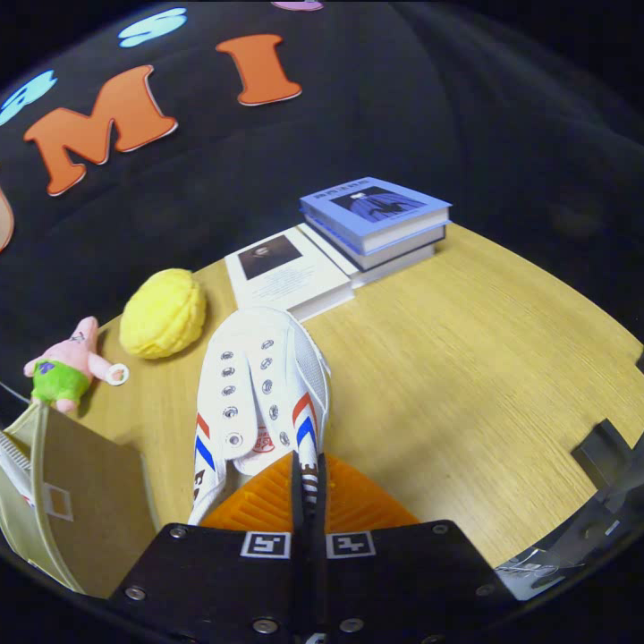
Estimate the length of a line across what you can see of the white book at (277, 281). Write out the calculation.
Real size ≈ 16.2 cm
Endpoints: (236, 300), (331, 258)
Size in pixels = √((331 - 236)² + (300 - 258)²) = 104 px
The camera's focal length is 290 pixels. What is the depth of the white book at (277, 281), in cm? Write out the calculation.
Depth = focal length · real size / size in pixels = 290 · 16.2 / 104 = 45.2 cm
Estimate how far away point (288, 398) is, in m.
0.143
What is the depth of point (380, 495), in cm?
9.6
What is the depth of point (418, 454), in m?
0.222
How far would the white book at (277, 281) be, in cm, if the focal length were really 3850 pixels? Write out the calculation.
Depth = focal length · real size / size in pixels = 3850 · 16.2 / 104 = 599.7 cm
